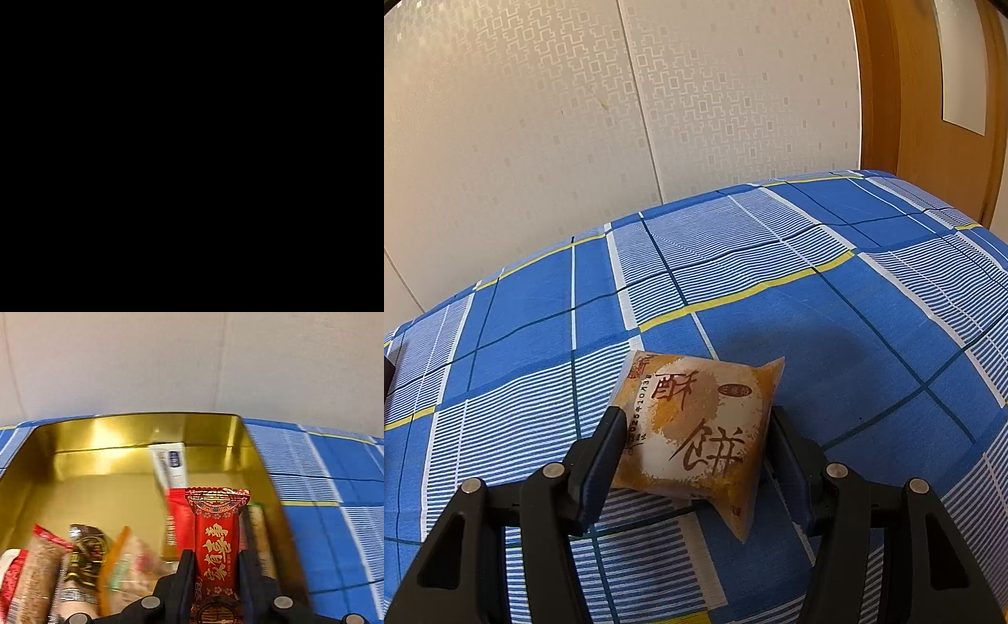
[INFO] line length the red candy at pixel (x=218, y=556) to point (x=297, y=534): 15.8 cm
[INFO] the packets at pixel (x=38, y=583) depth: 14.5 cm
[INFO] the red candy at pixel (x=218, y=556) distance to camera: 10.1 cm
[INFO] point (x=230, y=376) camera distance: 38.0 cm
[INFO] estimated depth of the gold tin at pixel (x=128, y=439): 30.8 cm
[INFO] point (x=297, y=534) camera depth: 22.3 cm
[INFO] Distance (the gold tin at pixel (x=128, y=439), the packets at pixel (x=38, y=583)): 20.8 cm
[INFO] lens-to-point (x=102, y=352) distance: 34.4 cm
